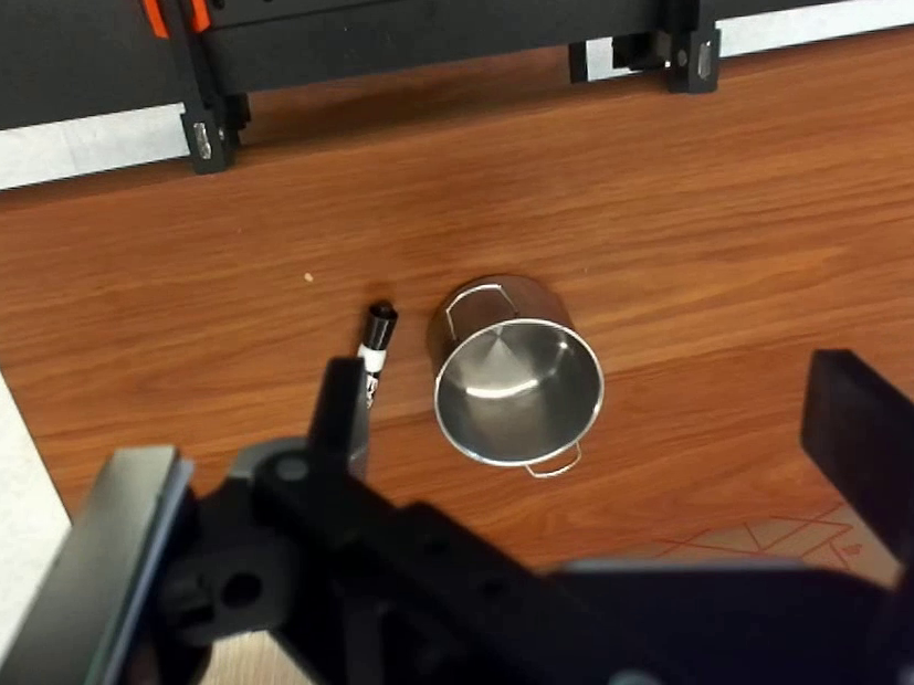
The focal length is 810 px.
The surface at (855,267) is 0 millimeters above the work surface.
